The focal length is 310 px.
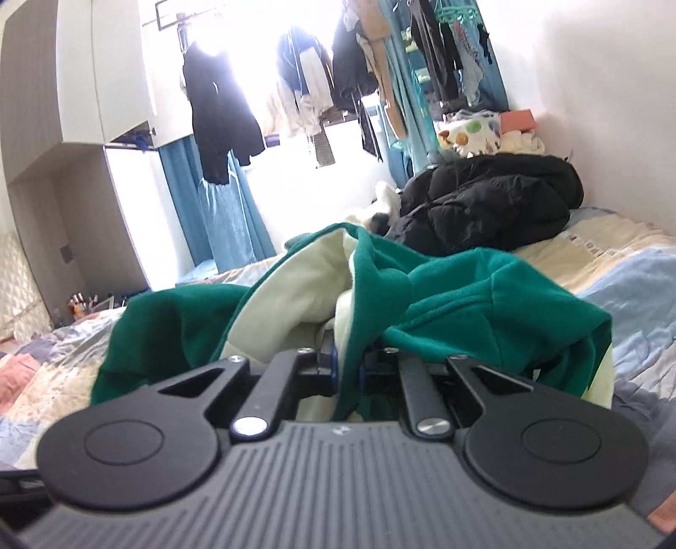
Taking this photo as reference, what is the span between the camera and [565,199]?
1.980 feet

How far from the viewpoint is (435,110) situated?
1.701 metres

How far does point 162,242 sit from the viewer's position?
1.773 meters

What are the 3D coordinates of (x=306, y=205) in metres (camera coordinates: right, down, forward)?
(-0.298, -0.432, 2.430)

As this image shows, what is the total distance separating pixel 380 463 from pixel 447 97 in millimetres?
1826

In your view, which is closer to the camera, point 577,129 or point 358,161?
point 577,129

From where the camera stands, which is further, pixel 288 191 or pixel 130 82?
pixel 288 191

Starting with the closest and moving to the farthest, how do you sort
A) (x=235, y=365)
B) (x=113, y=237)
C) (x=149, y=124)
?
(x=235, y=365), (x=113, y=237), (x=149, y=124)

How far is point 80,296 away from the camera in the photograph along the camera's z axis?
1279mm

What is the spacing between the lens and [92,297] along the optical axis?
1407 millimetres

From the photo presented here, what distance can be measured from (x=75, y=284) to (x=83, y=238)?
0.885 ft

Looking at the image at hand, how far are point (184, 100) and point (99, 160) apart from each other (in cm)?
92.1

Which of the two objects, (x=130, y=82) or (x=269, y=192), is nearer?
(x=130, y=82)

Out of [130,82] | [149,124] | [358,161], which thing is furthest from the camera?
[358,161]

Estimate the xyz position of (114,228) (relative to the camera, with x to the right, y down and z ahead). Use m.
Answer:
(-1.250, -0.173, 1.369)

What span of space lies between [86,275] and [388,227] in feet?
5.763

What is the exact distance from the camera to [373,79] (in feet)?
4.542

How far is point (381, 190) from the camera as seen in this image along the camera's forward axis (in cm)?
81.4

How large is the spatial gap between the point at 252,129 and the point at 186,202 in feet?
3.443

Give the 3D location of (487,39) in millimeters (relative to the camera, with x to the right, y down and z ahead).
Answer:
(861, -1331, 1399)

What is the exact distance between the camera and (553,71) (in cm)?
125.0

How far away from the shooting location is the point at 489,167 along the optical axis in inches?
26.43

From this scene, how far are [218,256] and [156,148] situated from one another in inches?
43.74
